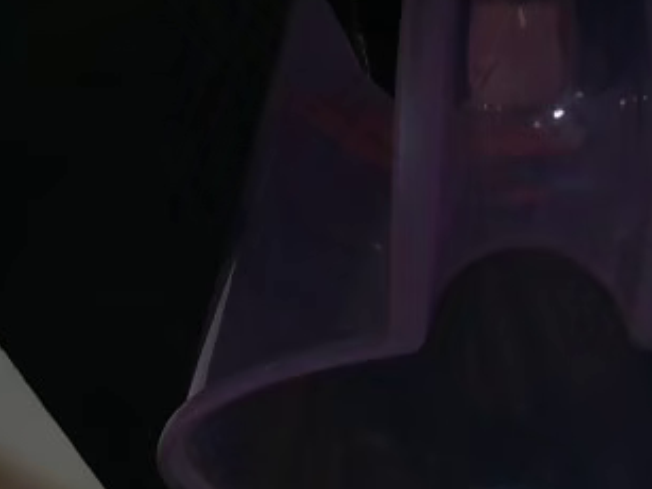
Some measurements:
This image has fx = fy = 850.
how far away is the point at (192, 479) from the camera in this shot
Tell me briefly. That's 0.109 meters.
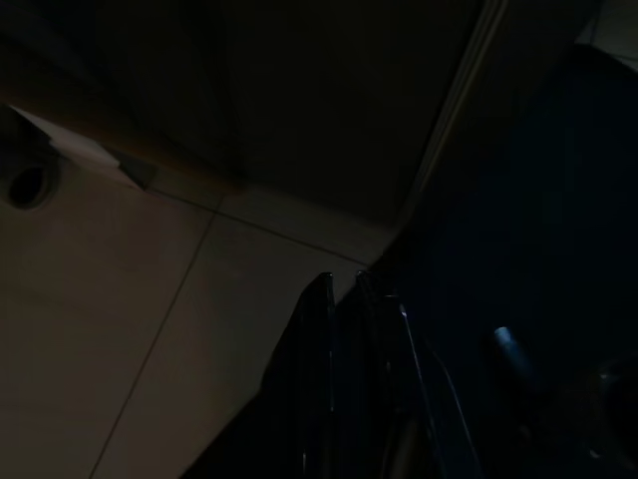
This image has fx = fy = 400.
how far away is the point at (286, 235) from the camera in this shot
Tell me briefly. That's 0.769 meters.
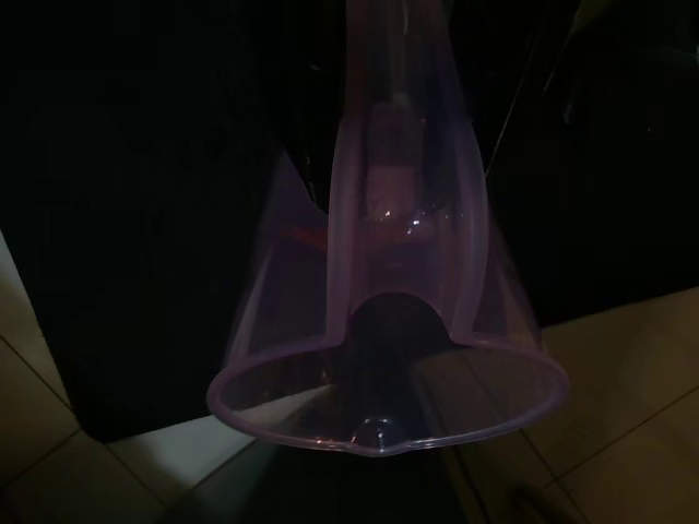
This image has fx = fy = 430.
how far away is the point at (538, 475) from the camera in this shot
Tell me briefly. That's 0.830 meters.
